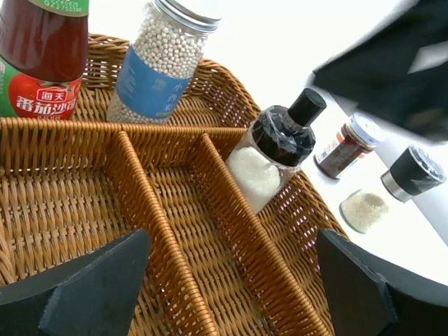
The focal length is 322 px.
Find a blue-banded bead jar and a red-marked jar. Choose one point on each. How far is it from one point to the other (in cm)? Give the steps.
Blue-banded bead jar: pixel (161, 65), depth ≈ 26.3 cm
Red-marked jar: pixel (346, 147), depth ≈ 48.0 cm
Gap across the image ≈ 22.6 cm
Depth gap = 48.0 - 26.3 = 21.7 cm
Total distance = sqrt(gap across the image^2 + depth gap^2) = sqrt(22.6^2 + 21.7^2) = 31.3 cm
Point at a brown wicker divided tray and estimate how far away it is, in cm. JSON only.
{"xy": [173, 279], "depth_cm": 22.0}
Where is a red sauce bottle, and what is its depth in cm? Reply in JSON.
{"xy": [40, 61], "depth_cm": 19.9}
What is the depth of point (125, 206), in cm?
26.5
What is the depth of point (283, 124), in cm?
27.6
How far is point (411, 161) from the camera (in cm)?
39.6
